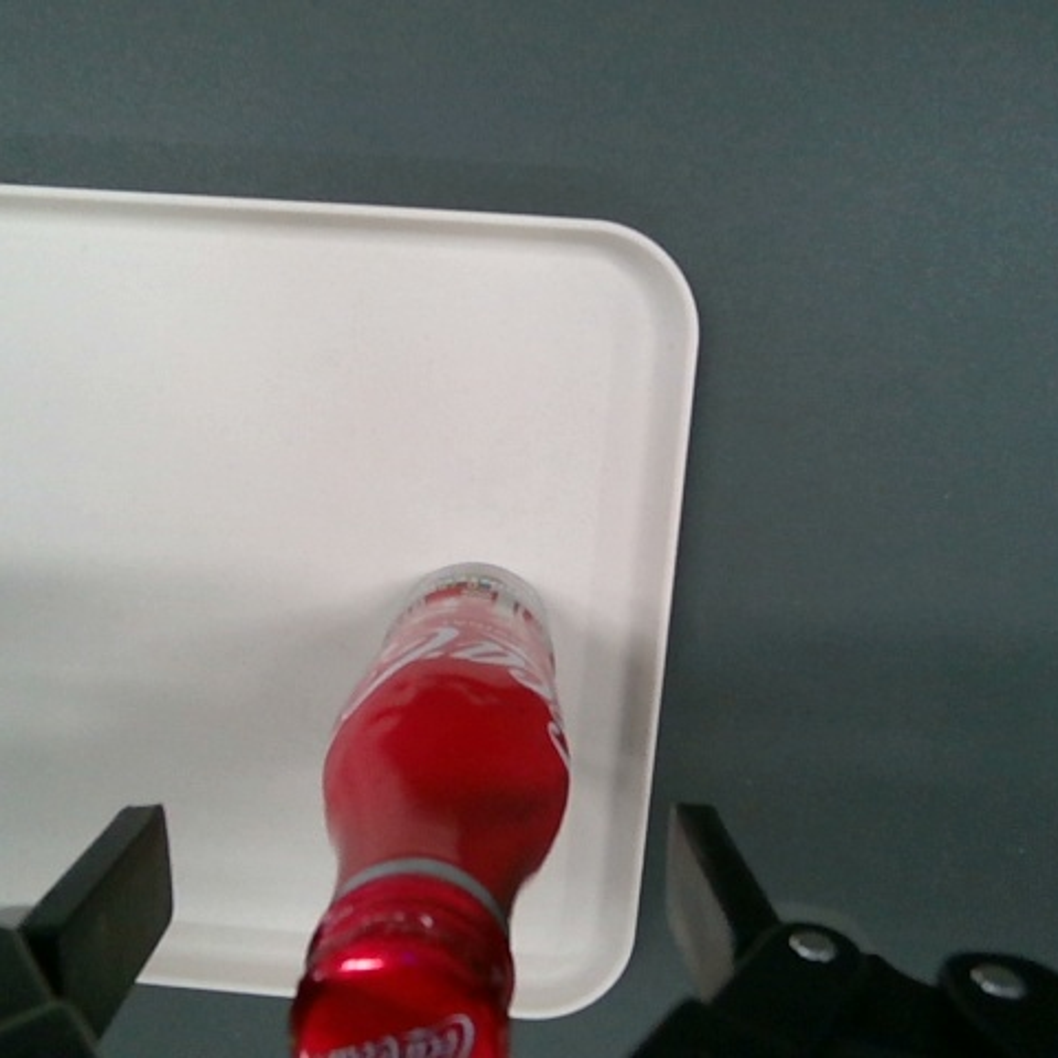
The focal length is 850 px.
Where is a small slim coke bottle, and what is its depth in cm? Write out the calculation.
Location: (446, 759)
Endpoints: (326, 802), (553, 833)
Apparent size = sqrt((553 - 326)^2 + (833 - 802)^2) = 229 px
Physical size: about 4.2 cm
Distance = focal length * physical size / apparent size = 850 * 4.2 / 229 = 15.6 cm
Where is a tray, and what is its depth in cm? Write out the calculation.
Location: (113, 468)
Endpoints: (178, 982), (226, 201)
Apparent size = sqrt((226 - 178)^2 + (982 - 201)^2) = 782 px
Physical size: about 26.8 cm
Distance = focal length * physical size / apparent size = 850 * 26.8 / 782 = 29.1 cm
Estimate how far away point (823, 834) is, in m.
0.293
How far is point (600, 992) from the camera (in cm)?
29.0
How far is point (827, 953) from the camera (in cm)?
9.3
